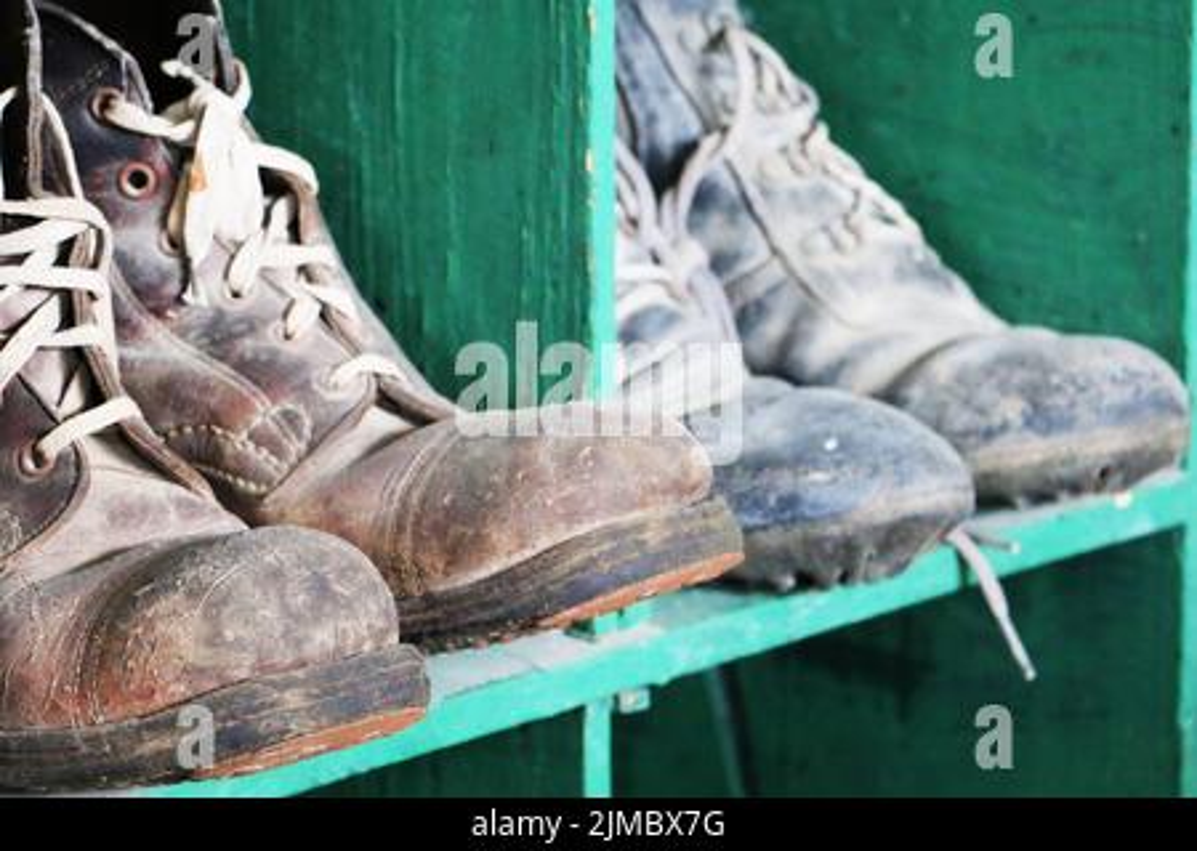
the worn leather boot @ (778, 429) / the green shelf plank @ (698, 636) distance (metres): 0.11
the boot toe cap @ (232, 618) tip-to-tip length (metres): 0.11
